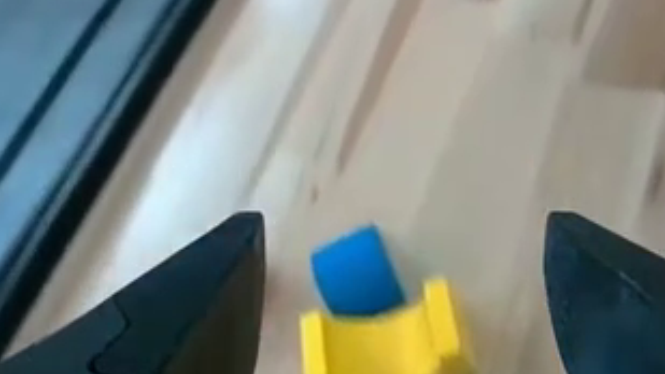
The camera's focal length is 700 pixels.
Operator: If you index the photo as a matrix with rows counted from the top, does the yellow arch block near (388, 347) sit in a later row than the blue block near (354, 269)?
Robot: yes
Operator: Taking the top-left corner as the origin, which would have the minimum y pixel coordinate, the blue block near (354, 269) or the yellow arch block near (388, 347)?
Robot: the blue block
